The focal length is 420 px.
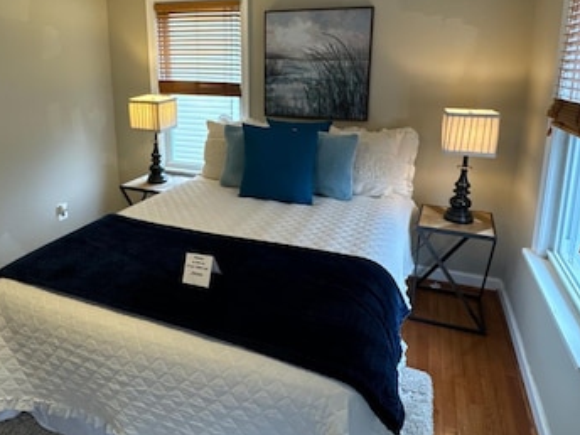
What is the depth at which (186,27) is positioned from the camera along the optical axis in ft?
10.4

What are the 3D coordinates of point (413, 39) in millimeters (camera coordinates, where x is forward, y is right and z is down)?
(2707, 808, -1198)

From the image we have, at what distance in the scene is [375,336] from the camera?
1.52 meters

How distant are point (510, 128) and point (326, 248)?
1603mm

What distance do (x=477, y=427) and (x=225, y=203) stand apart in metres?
1.62

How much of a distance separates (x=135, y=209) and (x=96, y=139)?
4.81ft

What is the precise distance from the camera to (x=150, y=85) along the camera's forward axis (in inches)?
133

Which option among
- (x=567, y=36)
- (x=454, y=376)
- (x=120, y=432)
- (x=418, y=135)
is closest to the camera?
(x=120, y=432)

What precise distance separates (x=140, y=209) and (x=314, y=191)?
105 cm

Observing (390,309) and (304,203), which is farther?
(304,203)

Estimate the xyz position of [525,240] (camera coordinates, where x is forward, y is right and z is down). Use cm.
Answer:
(255, 130, 9)

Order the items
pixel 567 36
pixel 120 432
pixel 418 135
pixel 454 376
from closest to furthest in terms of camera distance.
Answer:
1. pixel 120 432
2. pixel 567 36
3. pixel 454 376
4. pixel 418 135

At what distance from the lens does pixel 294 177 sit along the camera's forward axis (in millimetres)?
2496

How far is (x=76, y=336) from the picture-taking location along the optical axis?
5.02 feet

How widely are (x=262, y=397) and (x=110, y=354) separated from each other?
56cm

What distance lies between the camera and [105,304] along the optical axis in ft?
5.07

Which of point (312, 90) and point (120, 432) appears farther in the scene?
point (312, 90)

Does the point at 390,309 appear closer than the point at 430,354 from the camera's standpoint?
Yes

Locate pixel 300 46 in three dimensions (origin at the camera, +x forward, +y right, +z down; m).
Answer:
(2.88, 0.07, -1.25)

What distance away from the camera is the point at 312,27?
2816 millimetres

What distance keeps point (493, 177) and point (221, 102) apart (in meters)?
2.08

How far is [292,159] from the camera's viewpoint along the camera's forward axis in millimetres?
2493

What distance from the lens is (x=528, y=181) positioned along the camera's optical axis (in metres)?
2.52
